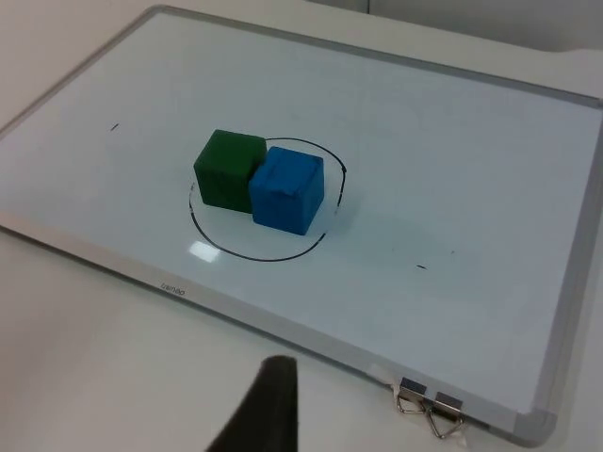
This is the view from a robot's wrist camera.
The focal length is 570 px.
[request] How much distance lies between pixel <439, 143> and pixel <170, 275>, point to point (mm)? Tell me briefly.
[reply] Around 286 millimetres, point to point.
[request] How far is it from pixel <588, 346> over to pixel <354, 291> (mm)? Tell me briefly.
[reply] About 172 millimetres apart.
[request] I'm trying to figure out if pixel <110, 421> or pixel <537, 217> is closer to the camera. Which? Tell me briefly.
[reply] Looks like pixel <110, 421>.
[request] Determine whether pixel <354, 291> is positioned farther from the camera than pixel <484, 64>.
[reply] Nope
